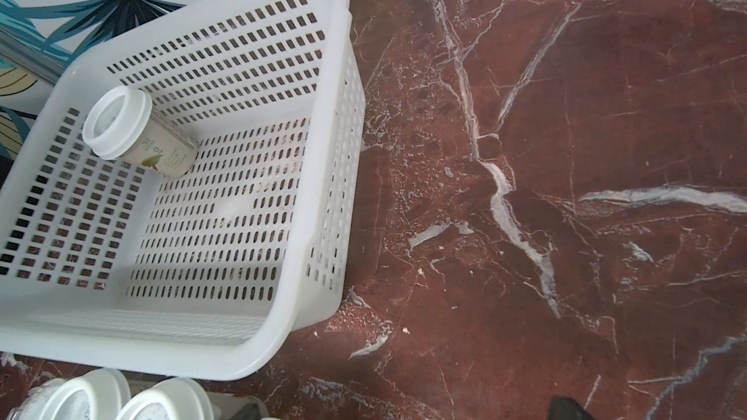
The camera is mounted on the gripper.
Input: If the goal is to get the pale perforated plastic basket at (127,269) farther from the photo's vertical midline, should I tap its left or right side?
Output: right
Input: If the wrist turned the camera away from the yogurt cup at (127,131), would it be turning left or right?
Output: right
